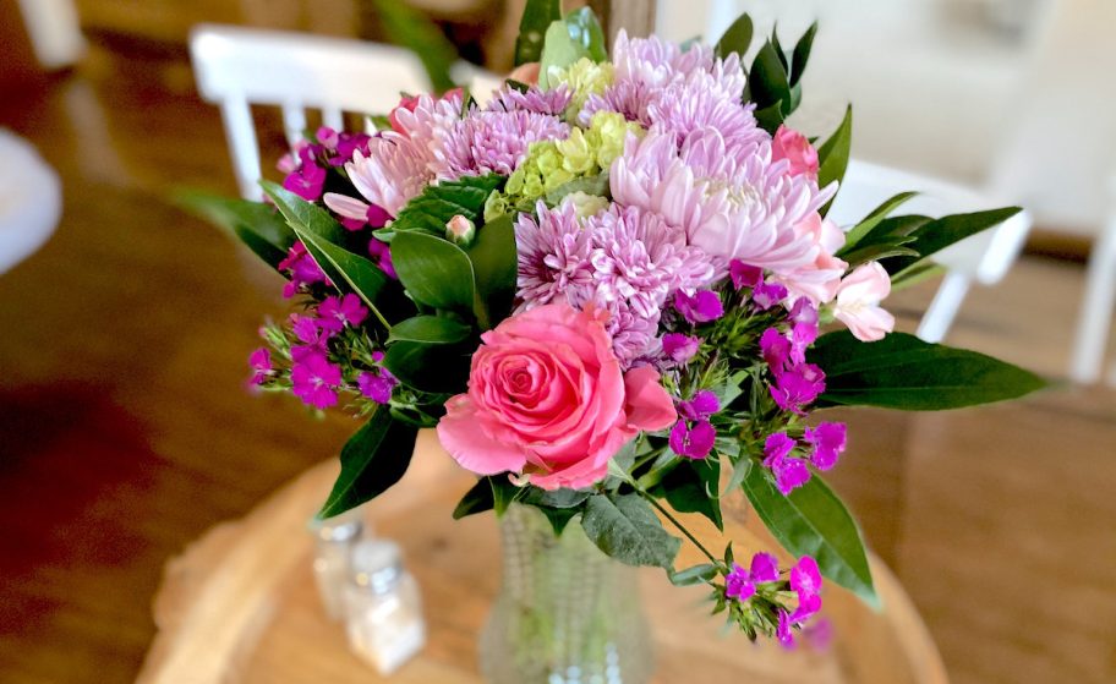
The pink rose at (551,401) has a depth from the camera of 493 mm.
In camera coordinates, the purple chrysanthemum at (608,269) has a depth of 503 mm.
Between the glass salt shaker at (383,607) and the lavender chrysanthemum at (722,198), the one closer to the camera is the lavender chrysanthemum.
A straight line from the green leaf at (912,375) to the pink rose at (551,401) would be 167 mm long.
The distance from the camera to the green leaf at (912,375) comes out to 562 mm.
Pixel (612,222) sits 508 mm from the camera.
